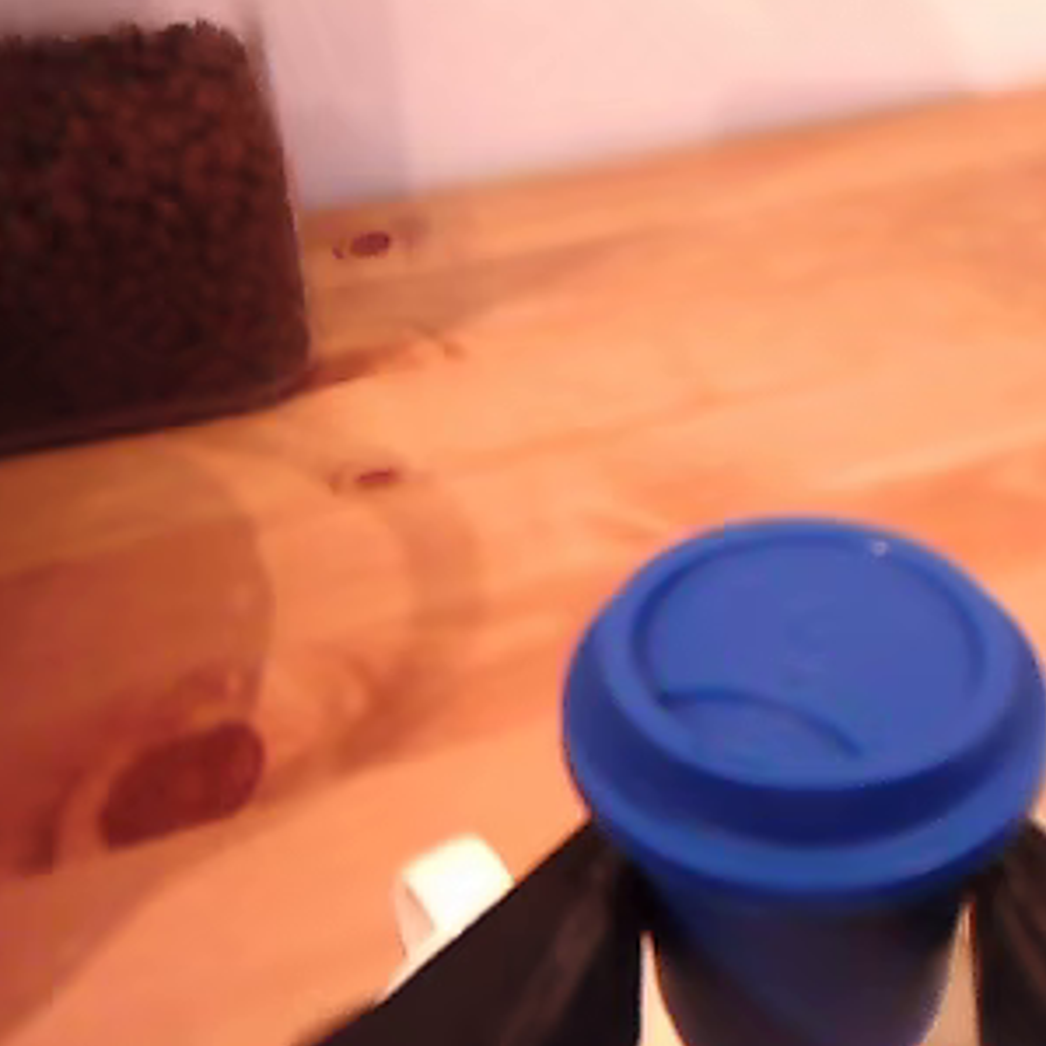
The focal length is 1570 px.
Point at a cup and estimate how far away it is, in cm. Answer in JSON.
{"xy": [806, 718], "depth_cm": 11.0}
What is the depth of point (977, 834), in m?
0.11
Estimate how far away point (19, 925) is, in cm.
31.8
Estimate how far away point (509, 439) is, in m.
0.43
